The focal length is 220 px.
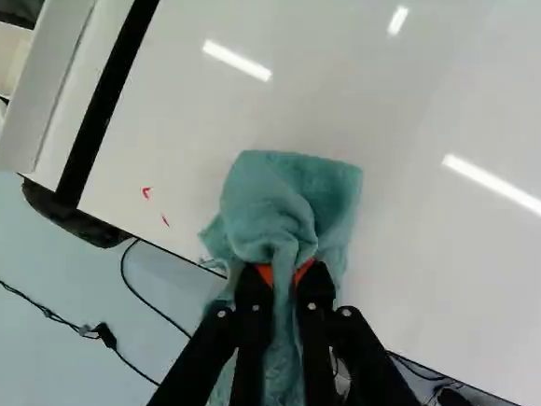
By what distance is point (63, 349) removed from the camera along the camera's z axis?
1.12 metres

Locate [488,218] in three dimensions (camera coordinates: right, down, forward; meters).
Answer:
(0.199, 0.014, 0.191)

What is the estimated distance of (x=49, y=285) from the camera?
112.0 centimetres

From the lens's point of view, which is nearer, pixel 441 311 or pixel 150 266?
pixel 441 311

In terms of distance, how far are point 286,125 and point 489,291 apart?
244mm

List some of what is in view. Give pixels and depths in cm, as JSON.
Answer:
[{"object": "green towel", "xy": [271, 204], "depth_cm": 14.8}]

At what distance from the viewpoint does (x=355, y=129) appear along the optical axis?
0.677ft

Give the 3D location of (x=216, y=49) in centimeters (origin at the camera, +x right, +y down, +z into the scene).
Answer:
(-5.0, -14.5, 22.3)

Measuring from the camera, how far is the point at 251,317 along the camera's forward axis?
118 mm

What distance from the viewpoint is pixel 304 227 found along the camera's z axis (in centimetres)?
14.1

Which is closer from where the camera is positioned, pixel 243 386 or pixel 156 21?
pixel 243 386

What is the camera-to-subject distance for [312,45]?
212 mm

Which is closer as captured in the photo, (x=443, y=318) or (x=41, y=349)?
(x=443, y=318)

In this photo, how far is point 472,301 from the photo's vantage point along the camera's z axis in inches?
7.51

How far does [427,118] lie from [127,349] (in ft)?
4.78

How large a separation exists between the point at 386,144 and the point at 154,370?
140.1 centimetres

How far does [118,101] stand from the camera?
0.23m

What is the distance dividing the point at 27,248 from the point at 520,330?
5.691 feet
